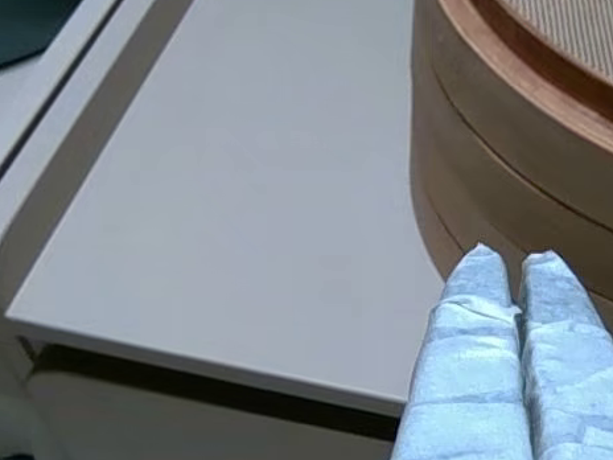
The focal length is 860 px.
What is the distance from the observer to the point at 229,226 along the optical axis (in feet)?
1.232

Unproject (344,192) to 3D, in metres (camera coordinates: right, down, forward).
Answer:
(0.017, -0.016, 0.383)

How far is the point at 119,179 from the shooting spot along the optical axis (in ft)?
1.302

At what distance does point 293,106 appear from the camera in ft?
1.374

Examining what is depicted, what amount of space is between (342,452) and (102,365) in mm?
107

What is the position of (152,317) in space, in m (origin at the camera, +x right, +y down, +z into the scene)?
(-0.060, 0.036, 0.352)

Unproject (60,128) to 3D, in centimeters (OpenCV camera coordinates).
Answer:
(-10.1, -4.1, 38.7)

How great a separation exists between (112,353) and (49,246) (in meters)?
0.055

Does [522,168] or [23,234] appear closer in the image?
[522,168]

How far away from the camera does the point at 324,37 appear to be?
447mm

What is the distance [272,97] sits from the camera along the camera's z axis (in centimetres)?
42.3

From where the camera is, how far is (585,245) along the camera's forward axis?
25.7 centimetres

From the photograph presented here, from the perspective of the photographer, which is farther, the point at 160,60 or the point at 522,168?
the point at 160,60

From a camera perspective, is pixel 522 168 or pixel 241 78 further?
pixel 241 78

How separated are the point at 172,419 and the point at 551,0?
9.22 inches

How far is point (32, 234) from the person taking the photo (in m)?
0.369

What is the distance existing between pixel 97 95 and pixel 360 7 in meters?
0.143

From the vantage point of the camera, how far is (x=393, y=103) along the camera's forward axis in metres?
0.415

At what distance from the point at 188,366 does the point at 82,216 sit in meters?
0.087

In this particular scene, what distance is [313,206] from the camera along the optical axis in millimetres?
379

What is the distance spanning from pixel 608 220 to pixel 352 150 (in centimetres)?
16.9
